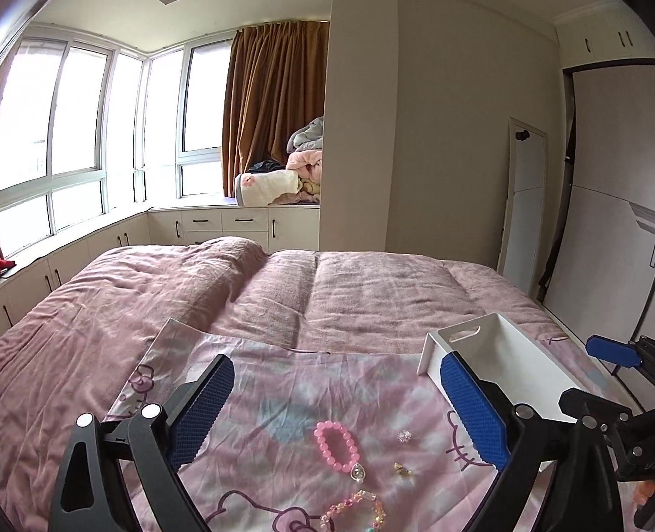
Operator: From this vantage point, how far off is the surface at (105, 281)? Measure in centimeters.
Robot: I'd say 69.7 cm.
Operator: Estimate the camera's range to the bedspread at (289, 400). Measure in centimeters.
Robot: That's 36.7 cm.
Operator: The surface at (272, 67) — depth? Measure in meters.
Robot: About 1.751 m.
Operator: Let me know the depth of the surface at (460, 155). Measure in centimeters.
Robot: About 138.5 cm.
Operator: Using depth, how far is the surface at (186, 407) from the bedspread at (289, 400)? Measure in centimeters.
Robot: Somewhere around 33.8 cm.
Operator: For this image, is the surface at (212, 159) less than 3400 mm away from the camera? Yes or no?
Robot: Yes.
